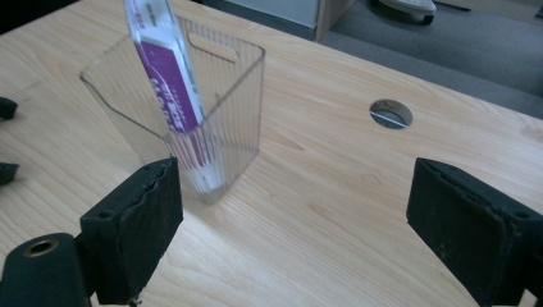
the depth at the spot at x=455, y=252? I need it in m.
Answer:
0.074m
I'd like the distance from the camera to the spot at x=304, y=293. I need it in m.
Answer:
0.212m
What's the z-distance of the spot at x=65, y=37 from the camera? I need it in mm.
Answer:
416mm
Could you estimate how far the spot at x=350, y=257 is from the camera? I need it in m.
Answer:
0.228m
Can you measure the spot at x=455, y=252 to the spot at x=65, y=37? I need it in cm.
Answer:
53.4cm
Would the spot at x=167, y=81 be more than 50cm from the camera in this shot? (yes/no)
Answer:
No
